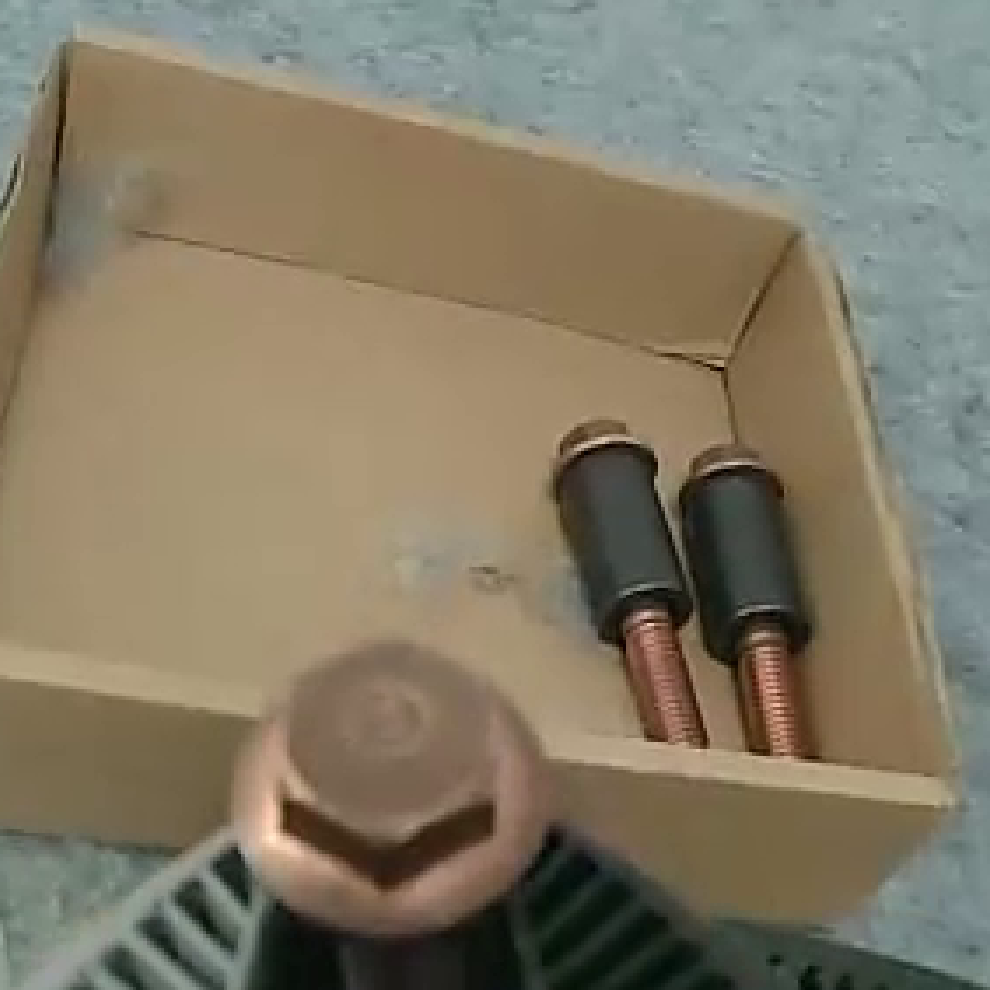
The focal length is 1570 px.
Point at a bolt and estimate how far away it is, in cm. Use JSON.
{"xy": [386, 785], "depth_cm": 10.8}
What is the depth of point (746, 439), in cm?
35.2
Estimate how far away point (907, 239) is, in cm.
43.9
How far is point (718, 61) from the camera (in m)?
0.473
